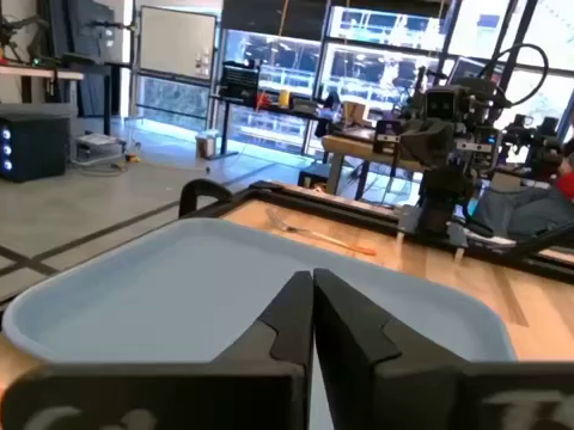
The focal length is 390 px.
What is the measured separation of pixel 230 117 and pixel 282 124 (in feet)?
1.833

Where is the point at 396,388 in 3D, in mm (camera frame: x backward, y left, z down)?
(-52, -15, 23)

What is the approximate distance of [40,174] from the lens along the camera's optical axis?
2799mm

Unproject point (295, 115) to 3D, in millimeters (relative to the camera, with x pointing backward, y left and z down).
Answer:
(-3544, -77, -909)

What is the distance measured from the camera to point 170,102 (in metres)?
4.578

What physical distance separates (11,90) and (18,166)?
37.59 inches

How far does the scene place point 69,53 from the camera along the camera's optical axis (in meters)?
3.483

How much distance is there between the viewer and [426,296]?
1.720ft

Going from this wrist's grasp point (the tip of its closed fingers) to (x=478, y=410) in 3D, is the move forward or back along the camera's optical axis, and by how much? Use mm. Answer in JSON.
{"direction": "back", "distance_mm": 73}

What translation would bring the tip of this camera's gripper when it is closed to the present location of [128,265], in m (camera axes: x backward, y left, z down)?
(-0.354, 0.200, 0.042)

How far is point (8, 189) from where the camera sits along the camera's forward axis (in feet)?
8.280

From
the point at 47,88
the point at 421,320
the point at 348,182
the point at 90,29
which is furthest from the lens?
the point at 90,29

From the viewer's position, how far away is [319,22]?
3.962 meters

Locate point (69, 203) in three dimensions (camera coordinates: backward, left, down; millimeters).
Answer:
(-2470, 1417, -74)

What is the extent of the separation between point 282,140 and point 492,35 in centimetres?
219.9

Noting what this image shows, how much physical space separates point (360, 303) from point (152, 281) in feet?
1.362

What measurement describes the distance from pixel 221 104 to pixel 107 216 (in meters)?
2.211

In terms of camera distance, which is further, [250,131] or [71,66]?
[250,131]

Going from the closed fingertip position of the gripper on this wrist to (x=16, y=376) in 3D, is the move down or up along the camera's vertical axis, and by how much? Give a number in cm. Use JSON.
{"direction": "down", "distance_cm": 10.7}

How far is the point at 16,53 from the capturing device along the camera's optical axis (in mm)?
2801

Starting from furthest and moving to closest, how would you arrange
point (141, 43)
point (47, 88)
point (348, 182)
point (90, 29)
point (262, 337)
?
point (141, 43) → point (90, 29) → point (47, 88) → point (348, 182) → point (262, 337)

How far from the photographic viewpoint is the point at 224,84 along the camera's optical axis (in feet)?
12.107

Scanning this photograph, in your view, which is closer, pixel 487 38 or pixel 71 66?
pixel 71 66

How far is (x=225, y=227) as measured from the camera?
0.606 meters

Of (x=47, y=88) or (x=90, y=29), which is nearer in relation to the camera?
(x=47, y=88)

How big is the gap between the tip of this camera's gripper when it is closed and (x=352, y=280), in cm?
44.3

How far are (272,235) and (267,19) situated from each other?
4071mm
